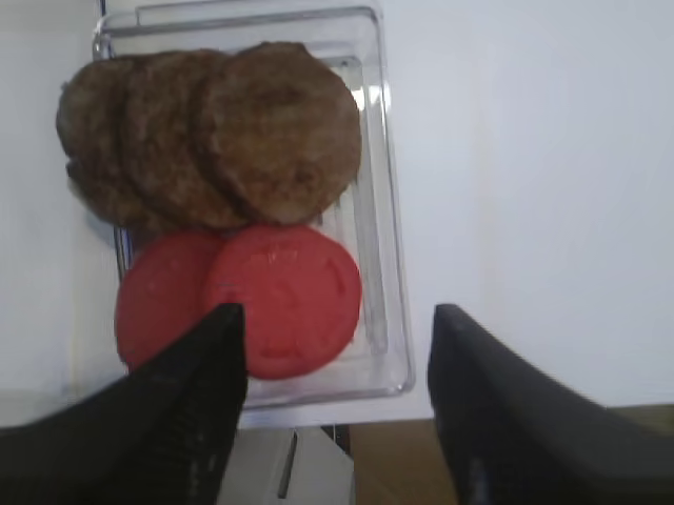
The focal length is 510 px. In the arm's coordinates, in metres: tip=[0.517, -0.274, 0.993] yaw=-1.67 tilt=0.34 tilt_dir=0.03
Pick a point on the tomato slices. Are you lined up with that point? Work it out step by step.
Tomato slices: at (282, 297)
Going straight down, the gripper lands at: (348, 271)
Gap right in the picture ≈ -0.033 m
Gap up in the picture ≈ -0.012 m
Picture right, in the arm's axes = (cos(yaw), sin(yaw)) = (cos(-1.67), sin(-1.67)) = (-0.099, -0.995)
Picture up, in the arm's axes = (-sin(yaw), cos(yaw)) = (0.995, -0.099)
Move = gap right × picture right + gap up × picture up = -0.033 × (-0.099, -0.995) + (-0.012) × (0.995, -0.099) = (-0.009, 0.034) m
New position = tip + move = (0.517, -0.274) + (-0.009, 0.034) = (0.508, -0.240) m
Distance to move = √((-0.009)² + 0.034²) = 0.035 m
Lined up (within 0.02 m)? 0.035 ≥ 0.02, so no
